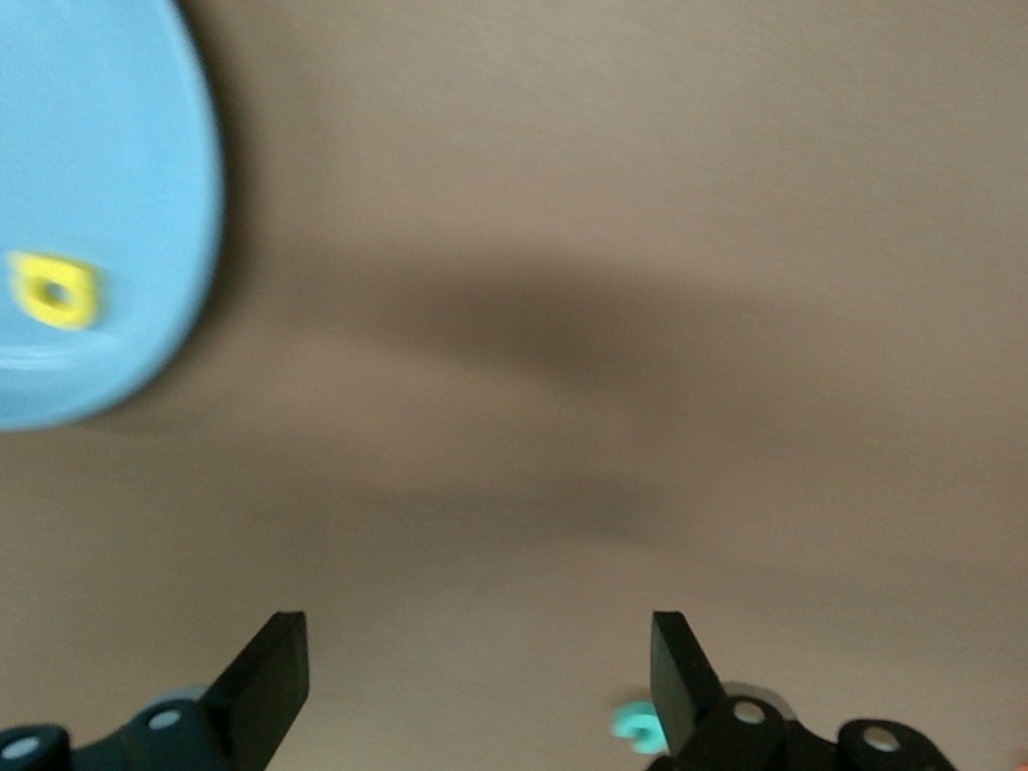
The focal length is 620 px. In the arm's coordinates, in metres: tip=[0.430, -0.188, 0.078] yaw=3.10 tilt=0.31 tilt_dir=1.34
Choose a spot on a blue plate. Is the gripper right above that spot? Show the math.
Blue plate: pixel (113, 183)
Going straight down, the gripper lands at: (505, 464)
Offset right in the picture: about -0.132 m
Offset up in the picture: about 0.107 m
Picture right, in the arm's axes = (cos(yaw), sin(yaw)) = (cos(3.10), sin(3.10)) = (-0.999, 0.042)
Picture up, in the arm's axes = (-sin(yaw), cos(yaw)) = (-0.042, -0.999)
Move = offset right * picture right + offset up * picture up = -0.132 * (-0.999, 0.042) + 0.107 * (-0.042, -0.999) = (0.127, -0.112) m
Goal = tip + move = (0.430, -0.188) + (0.127, -0.112) = (0.557, -0.300) m
Distance to move = sqrt(0.127^2 + (-0.112)^2) = 0.169 m
Lined up (within 0.02 m)? 0.169 >= 0.02, so no
